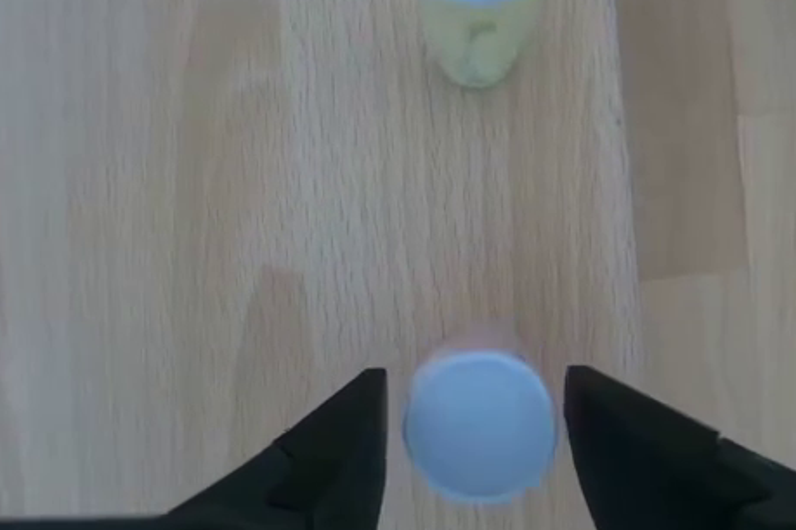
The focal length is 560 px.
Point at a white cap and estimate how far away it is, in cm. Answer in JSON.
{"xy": [481, 421], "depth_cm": 9.5}
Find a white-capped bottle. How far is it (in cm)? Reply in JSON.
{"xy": [476, 19], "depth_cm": 10.7}
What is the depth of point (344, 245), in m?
0.16
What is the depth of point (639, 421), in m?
0.08
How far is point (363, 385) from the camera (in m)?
0.09
